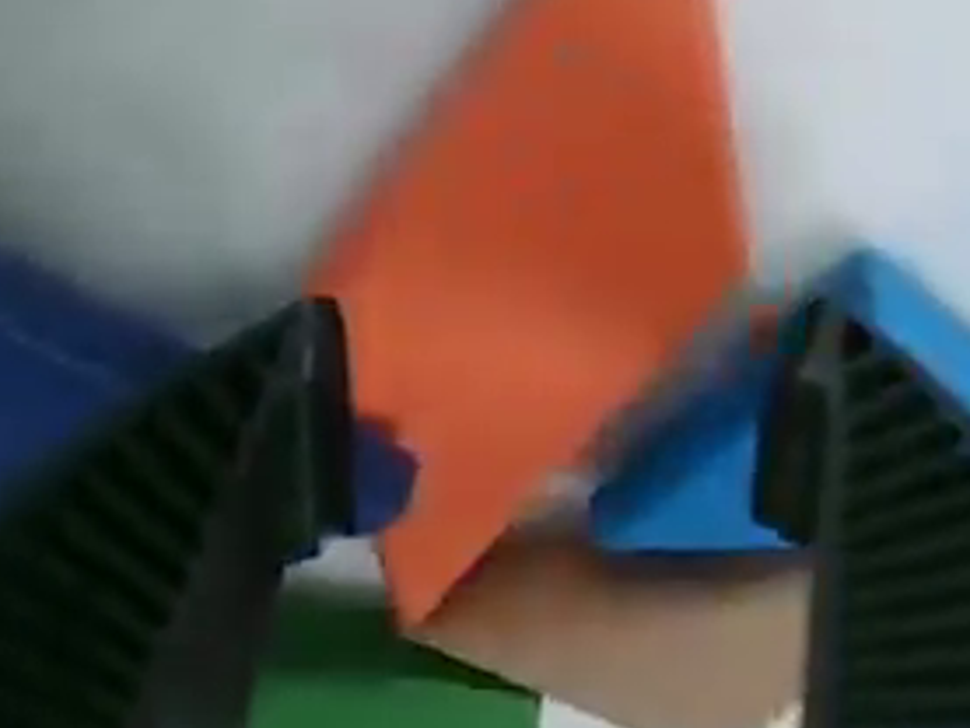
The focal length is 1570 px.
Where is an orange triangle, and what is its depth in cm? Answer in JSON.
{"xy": [544, 243], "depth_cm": 12.1}
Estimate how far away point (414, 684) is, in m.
0.139
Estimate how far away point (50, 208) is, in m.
0.128
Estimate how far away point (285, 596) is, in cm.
14.6
